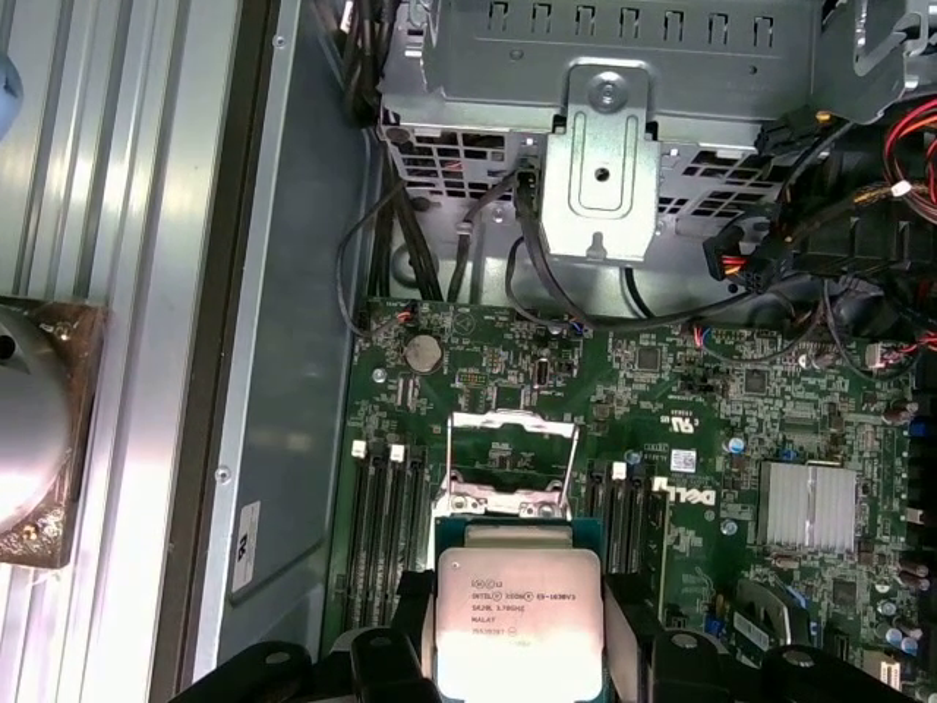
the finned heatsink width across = 5 cm
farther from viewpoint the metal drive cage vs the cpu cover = The cpu cover
